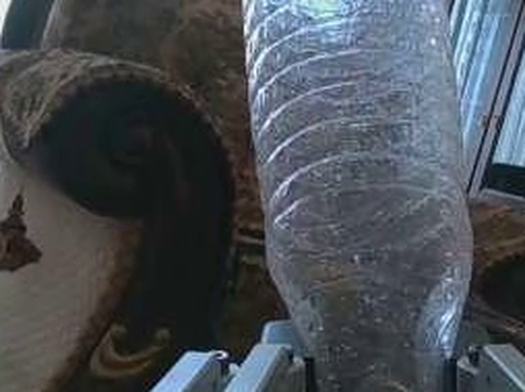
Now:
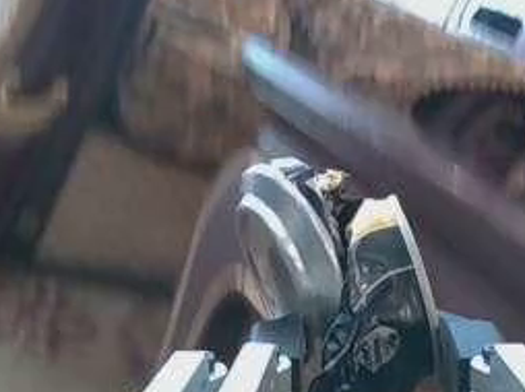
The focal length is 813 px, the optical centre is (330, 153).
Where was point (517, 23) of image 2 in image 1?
out of view
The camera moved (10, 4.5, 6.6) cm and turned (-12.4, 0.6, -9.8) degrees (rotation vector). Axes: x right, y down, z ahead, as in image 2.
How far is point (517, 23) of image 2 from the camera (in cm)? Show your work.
In image 1: out of view, so can't triangulate
Depth ≈ 301.4 cm
